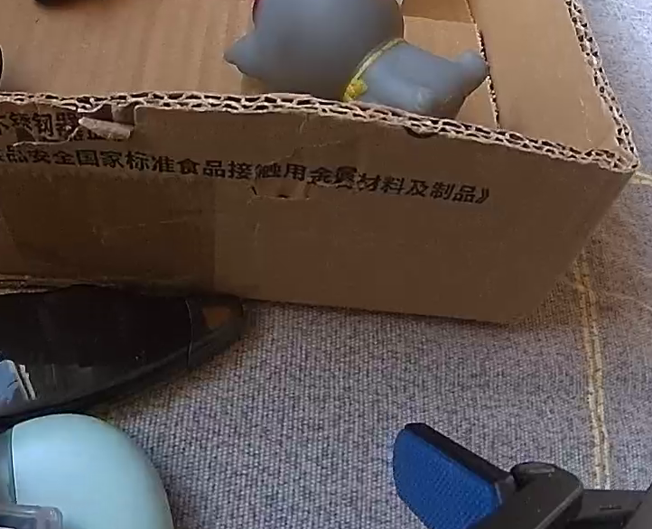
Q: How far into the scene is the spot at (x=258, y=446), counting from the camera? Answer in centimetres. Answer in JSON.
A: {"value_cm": 17.6}
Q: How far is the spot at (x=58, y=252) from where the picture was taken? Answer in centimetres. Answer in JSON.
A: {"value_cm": 17.0}
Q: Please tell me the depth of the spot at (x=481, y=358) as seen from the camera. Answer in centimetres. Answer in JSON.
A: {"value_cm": 20.0}
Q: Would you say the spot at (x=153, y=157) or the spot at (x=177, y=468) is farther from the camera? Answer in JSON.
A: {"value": "spot at (x=177, y=468)"}
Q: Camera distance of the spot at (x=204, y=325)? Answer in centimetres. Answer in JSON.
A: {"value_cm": 18.1}
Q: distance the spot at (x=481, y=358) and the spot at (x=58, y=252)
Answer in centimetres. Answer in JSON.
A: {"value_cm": 12.7}
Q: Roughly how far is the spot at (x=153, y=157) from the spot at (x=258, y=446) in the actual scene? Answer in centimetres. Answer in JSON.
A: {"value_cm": 8.3}
